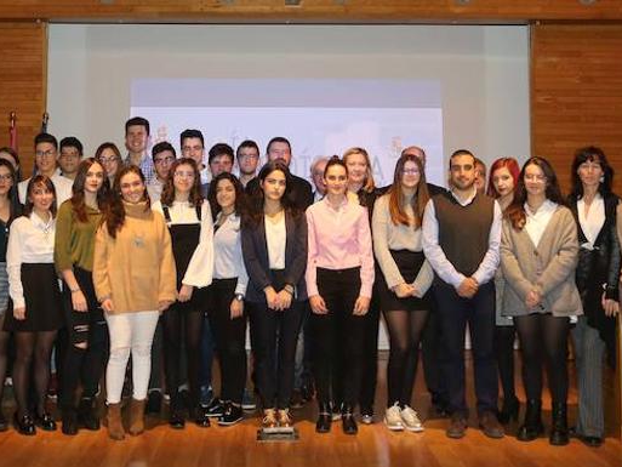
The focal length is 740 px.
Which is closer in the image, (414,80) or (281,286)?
(281,286)

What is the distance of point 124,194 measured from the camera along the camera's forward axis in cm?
383

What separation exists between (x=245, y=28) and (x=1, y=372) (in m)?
3.99

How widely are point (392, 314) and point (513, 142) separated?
3.58m

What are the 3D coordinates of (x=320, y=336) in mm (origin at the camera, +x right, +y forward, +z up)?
(50, 3806, -529)

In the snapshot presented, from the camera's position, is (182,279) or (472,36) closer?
(182,279)

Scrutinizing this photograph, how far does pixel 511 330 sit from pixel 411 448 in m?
0.90

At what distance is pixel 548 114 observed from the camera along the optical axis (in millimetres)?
6675

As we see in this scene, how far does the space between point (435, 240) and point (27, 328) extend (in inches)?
83.6

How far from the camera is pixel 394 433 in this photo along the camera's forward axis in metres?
3.76

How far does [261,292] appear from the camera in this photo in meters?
3.84

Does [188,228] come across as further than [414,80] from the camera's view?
No

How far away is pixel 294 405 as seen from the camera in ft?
14.3

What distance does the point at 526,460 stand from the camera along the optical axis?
3312 mm

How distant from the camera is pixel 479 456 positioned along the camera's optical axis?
3376 millimetres

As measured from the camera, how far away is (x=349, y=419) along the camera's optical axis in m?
3.79

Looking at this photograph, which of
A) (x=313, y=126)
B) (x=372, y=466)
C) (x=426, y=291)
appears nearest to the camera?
(x=372, y=466)

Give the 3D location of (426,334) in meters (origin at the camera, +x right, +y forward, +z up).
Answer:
(0.67, 4.29, -0.58)

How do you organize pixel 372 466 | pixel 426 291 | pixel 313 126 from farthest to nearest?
1. pixel 313 126
2. pixel 426 291
3. pixel 372 466

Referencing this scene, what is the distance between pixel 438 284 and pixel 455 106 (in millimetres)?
3418

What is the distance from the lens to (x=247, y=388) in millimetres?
4693

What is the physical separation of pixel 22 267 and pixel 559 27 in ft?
16.9

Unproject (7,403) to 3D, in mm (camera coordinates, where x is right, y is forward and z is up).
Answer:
(-1816, 4449, -1017)
